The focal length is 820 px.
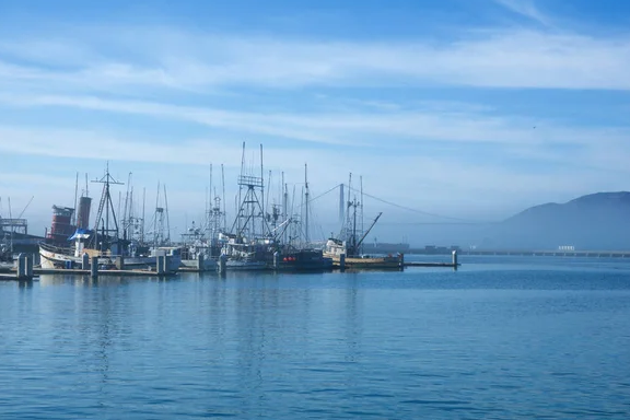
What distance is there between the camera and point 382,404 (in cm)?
2105

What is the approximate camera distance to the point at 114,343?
30976 mm

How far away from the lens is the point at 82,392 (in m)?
22.3

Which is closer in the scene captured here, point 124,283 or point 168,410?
point 168,410

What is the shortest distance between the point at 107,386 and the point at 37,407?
268 centimetres

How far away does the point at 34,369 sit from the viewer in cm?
2533

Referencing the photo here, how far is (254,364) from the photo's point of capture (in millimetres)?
26718

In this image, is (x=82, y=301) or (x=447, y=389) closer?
(x=447, y=389)

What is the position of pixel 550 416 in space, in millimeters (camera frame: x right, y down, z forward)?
(5805, 5079, 20119)

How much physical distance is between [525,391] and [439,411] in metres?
3.78

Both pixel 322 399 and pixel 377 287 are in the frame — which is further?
pixel 377 287

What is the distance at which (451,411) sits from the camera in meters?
20.3

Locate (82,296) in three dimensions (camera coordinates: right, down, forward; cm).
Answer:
(-1562, 585, 5487)

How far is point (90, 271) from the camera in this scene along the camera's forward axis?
79.9 m

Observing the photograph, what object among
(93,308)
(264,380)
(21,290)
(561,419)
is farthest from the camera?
(21,290)

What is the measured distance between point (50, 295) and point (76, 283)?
14464 millimetres

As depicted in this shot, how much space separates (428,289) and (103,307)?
33.9 meters

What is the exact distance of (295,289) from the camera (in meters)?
67.1

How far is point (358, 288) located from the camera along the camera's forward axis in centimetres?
7099

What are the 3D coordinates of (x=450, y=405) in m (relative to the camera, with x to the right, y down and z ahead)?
(3.47, 5.02, 20.99)

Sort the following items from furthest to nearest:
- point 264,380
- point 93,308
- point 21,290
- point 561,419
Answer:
point 21,290 → point 93,308 → point 264,380 → point 561,419

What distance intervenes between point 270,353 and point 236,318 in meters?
12.4

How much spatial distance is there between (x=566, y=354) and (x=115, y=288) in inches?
1684
